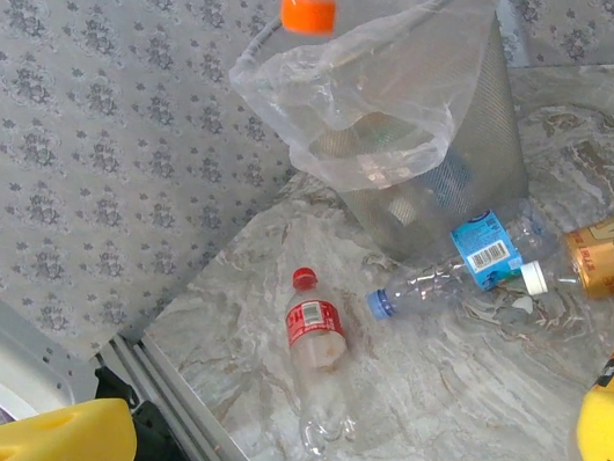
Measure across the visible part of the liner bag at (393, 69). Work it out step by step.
Real size ≈ 22.1 cm
Endpoints: (283, 139), (496, 5)
Size in pixels = √((496 - 283)² + (139 - 5)²) = 252 px
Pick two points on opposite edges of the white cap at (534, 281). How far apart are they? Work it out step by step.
Real size ≈ 2.9 cm
Endpoints: (528, 263), (538, 293)
Size in pixels = √((538 - 528)² + (293 - 263)²) = 32 px
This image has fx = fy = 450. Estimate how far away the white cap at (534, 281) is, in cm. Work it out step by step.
Distance from the camera = focal length × real size / size in pixels = 450 × 2.9 / 32 = 40.8 cm
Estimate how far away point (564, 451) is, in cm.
35.0
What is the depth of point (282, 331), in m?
0.589
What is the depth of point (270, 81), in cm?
36.7
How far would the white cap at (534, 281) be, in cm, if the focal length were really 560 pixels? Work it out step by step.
Distance from the camera = focal length × real size / size in pixels = 560 × 2.9 / 32 = 50.8 cm
